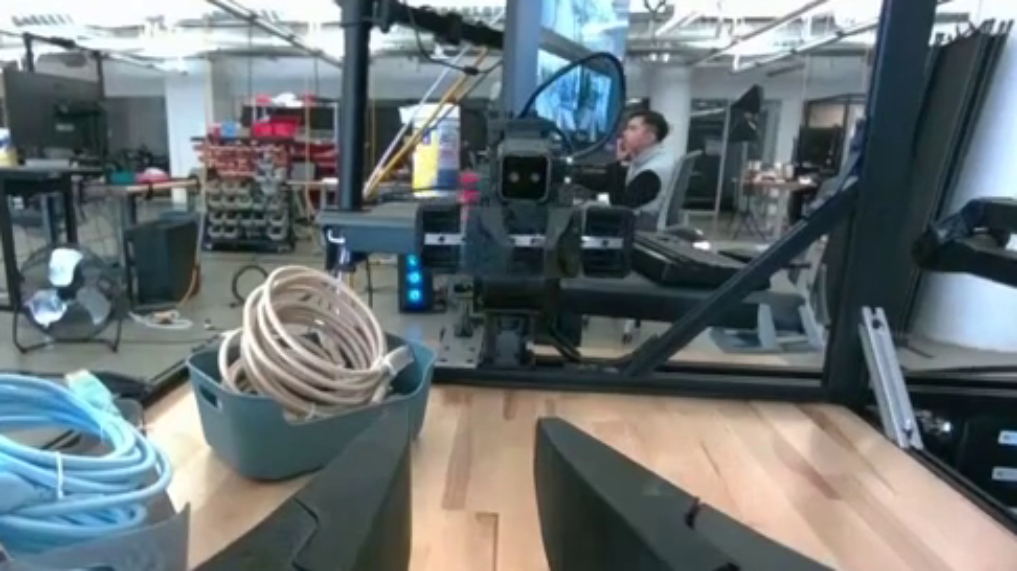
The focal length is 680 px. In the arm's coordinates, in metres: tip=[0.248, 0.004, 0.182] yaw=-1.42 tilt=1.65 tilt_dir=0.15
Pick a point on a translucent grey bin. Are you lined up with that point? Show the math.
Translucent grey bin: at (268, 446)
Going straight down, the gripper lands: below the image
Error right in the image ≈ -0.105 m
Error up in the image ≈ 0.315 m
Image right, in the arm's axes = (cos(yaw), sin(yaw)) = (cos(-1.42), sin(-1.42)) = (0.150, -0.989)
Image up, in the arm's axes = (-sin(yaw), cos(yaw)) = (0.989, 0.150)
Move = error right * image right + error up * image up = -0.105 * (0.150, -0.989) + 0.315 * (0.989, 0.150) = (0.296, 0.151) m
Target = tip + move = (0.248, 0.004) + (0.296, 0.151) = (0.544, 0.155) m
Distance to move = sqrt(0.296^2 + 0.151^2) = 0.332 m
Lined up (within 0.02 m)? 0.332 >= 0.02, so no
